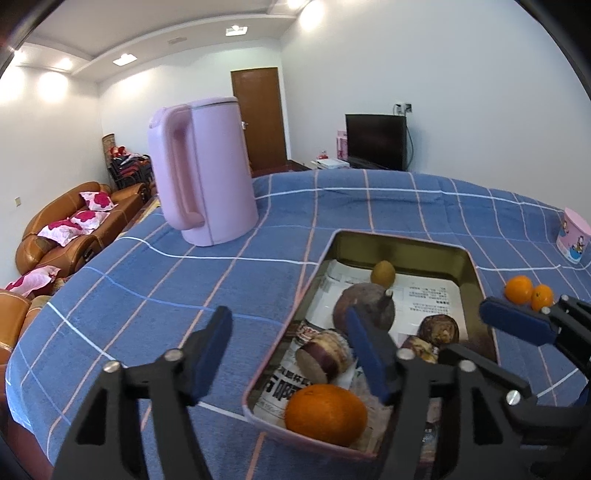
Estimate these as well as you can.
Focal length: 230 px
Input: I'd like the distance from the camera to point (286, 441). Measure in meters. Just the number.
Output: 0.091
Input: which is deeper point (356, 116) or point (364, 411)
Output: point (356, 116)
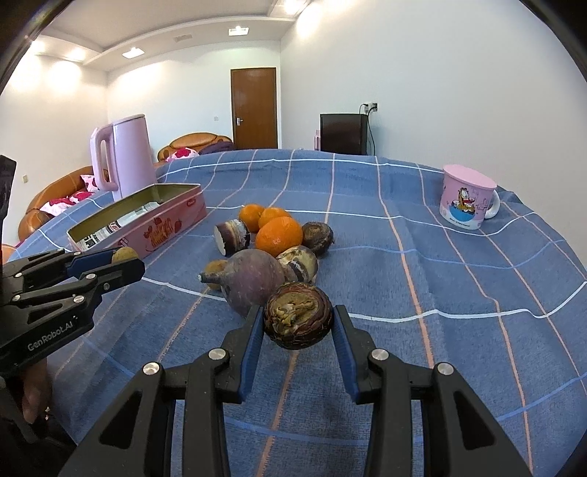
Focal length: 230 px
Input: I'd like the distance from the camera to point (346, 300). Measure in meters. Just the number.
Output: 0.172
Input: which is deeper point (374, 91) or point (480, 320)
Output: point (374, 91)
